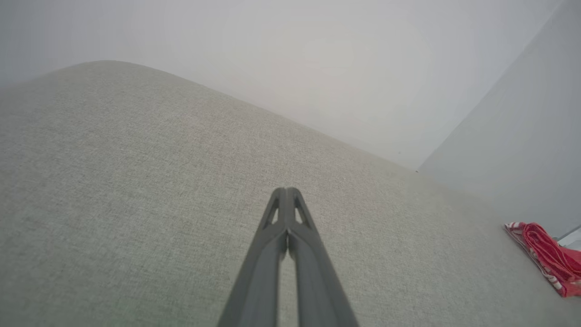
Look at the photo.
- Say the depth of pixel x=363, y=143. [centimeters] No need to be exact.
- 72 centimeters.
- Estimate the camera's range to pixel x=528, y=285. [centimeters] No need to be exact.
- 31 centimeters.
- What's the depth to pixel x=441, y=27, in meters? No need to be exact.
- 0.52 meters.
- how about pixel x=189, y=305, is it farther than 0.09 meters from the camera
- Yes.
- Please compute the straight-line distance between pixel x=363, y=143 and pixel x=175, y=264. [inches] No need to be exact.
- 26 inches.
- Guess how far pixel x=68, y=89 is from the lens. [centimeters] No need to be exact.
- 27 centimeters.
